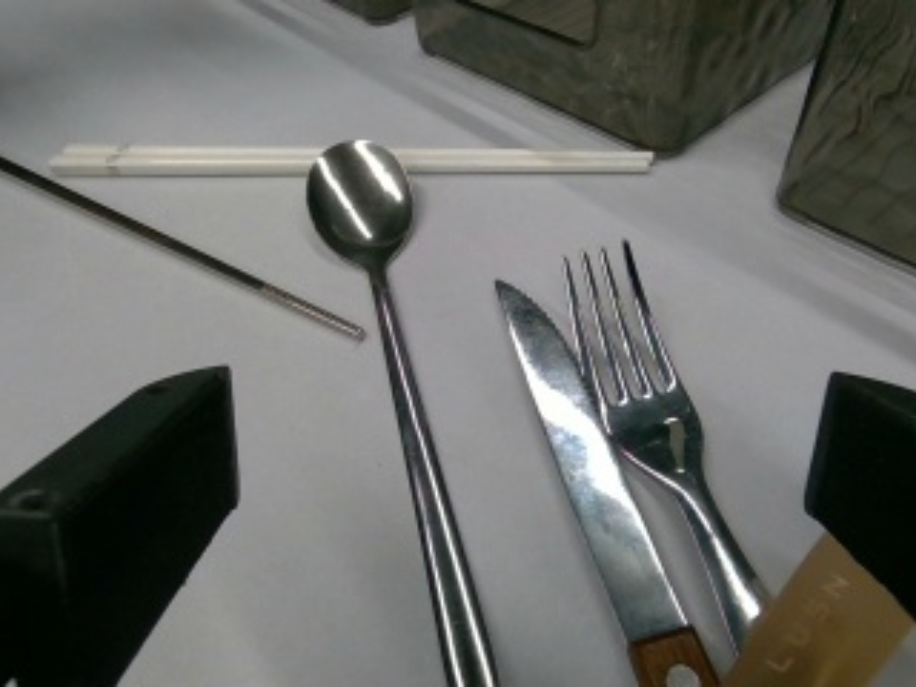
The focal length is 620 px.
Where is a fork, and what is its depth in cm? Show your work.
Pixel: (648, 416)
Opposite edges: (634, 462), (703, 434)
Size in pixels = √((703 - 634)² + (462 - 434)²) = 74 px
Actual size ≈ 1.8 cm
Distance = focal length · actual size / size in pixels = 620 · 1.8 / 74 = 15.1 cm
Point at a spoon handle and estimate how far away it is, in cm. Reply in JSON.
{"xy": [456, 605], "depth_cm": 13.1}
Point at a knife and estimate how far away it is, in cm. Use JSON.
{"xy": [654, 636], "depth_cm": 11.9}
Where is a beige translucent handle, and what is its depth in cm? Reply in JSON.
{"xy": [834, 625], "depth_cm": 10.0}
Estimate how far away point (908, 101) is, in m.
0.155
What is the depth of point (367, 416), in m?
0.166
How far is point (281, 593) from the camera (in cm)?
13.8
